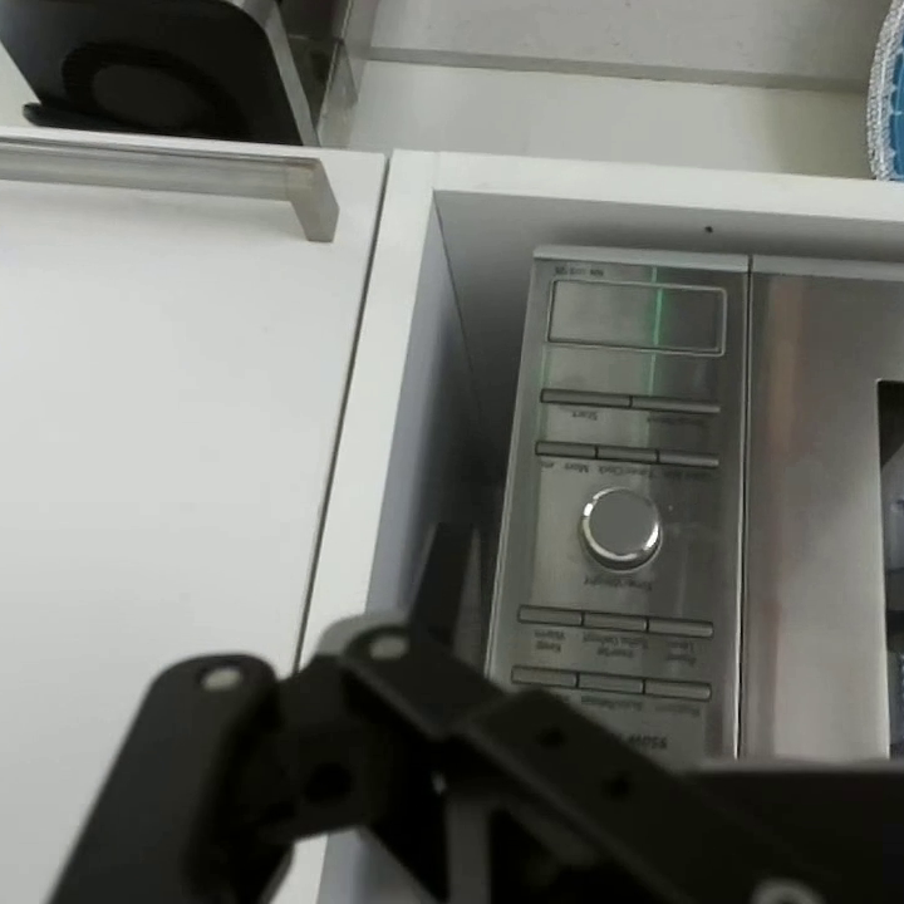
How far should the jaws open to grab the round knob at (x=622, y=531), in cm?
Somewhere near 2.7 cm.
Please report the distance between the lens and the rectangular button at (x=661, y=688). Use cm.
About 30.9 cm.
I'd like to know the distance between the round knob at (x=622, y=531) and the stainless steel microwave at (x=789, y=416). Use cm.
About 8.0 cm apart.
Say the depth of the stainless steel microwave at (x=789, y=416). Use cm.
34.2 cm from the camera.
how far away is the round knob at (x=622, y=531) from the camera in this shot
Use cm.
31.6 cm, roughly.
